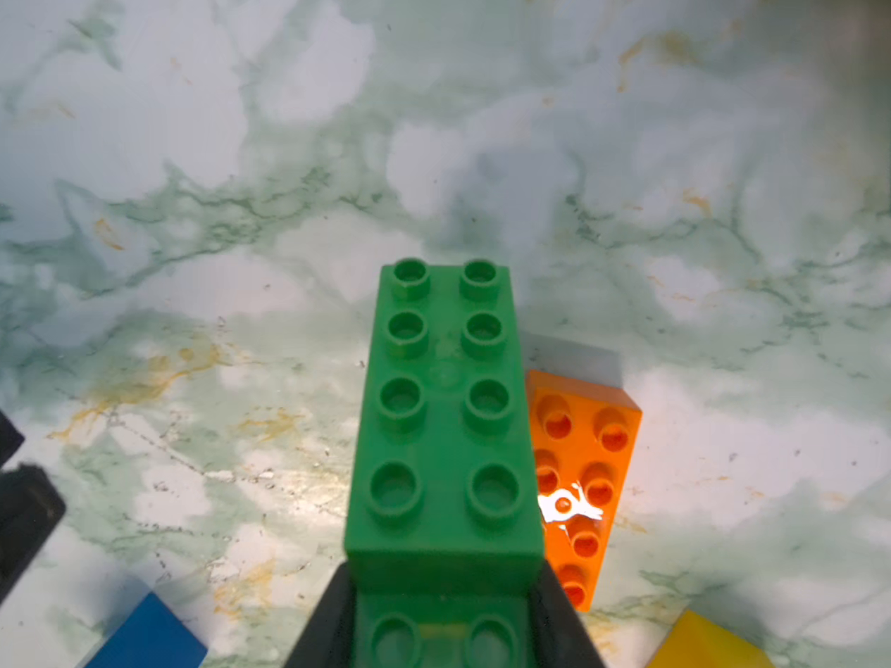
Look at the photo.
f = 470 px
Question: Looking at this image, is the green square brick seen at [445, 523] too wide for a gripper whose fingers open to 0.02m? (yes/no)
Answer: Yes

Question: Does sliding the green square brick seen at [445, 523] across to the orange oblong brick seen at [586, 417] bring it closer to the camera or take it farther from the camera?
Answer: farther

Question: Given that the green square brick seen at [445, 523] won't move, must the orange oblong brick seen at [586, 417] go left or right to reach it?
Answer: left

